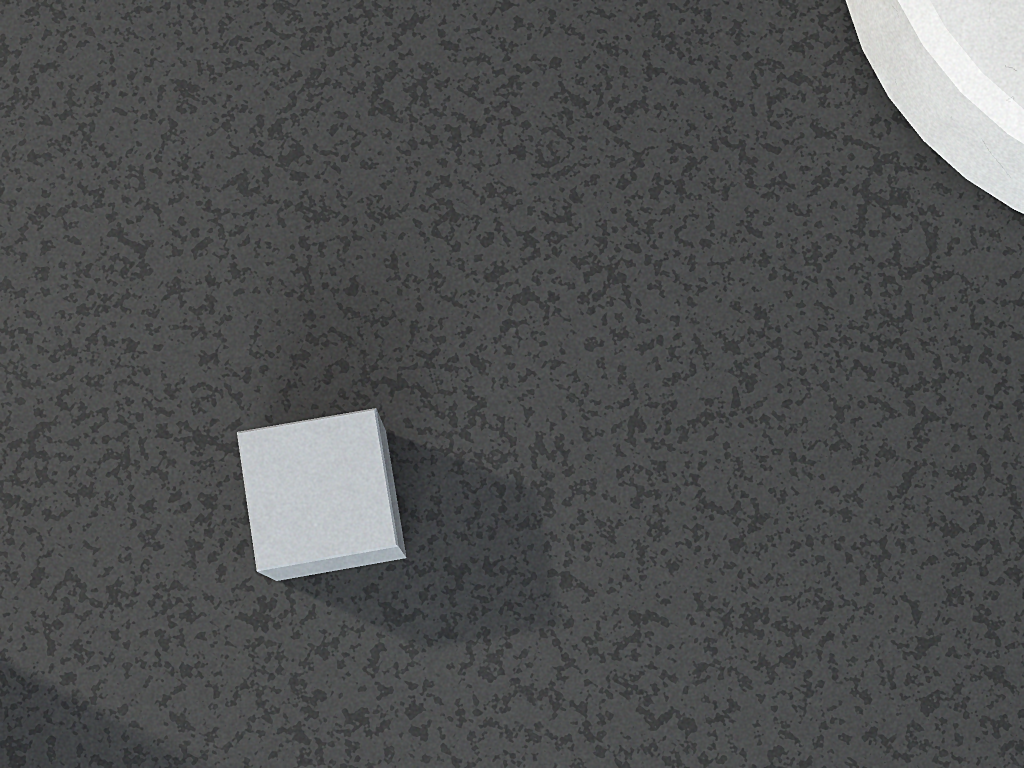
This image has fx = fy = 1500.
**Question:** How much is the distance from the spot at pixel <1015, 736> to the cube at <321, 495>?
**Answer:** That's roughly 0.149m.

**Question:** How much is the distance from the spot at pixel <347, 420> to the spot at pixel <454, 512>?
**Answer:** That's roughly 0.037m.

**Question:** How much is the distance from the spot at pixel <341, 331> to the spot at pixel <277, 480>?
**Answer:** That's roughly 0.046m.

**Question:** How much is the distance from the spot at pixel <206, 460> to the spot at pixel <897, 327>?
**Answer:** That's roughly 0.150m.

